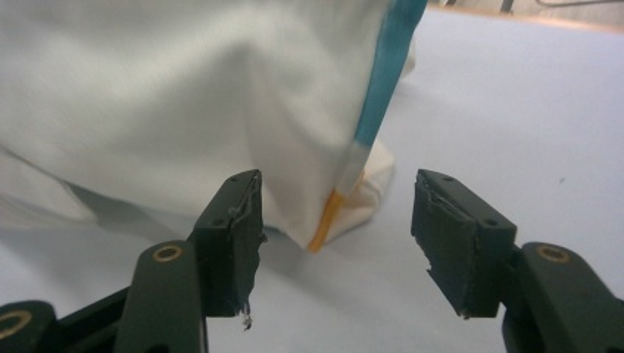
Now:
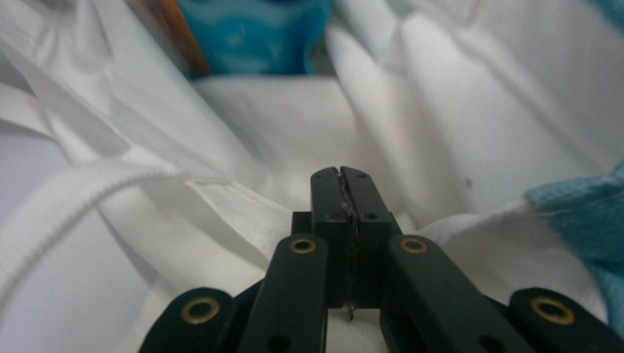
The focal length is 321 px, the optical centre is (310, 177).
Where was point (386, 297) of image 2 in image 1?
on the gripper
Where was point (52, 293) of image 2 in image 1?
out of view
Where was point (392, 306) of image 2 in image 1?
on the gripper
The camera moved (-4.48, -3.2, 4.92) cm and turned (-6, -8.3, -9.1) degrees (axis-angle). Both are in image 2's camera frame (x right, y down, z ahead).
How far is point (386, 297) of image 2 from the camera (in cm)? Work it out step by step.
In image 1: it moves with the camera, so can't triangulate
Depth ≈ 7.7 cm
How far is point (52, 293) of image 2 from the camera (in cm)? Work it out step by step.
In image 1: out of view, so can't triangulate
Depth ≈ 15.5 cm
